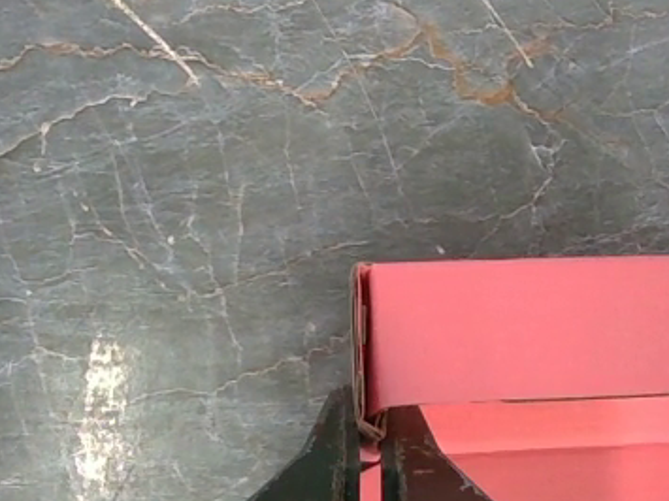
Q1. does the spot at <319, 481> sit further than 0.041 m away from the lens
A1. yes

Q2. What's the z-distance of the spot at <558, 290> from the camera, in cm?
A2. 11.1 cm

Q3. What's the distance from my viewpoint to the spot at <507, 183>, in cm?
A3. 19.8 cm

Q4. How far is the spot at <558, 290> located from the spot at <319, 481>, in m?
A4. 0.046 m

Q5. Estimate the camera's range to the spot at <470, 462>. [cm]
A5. 18.0 cm

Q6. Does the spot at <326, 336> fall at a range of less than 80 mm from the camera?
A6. no

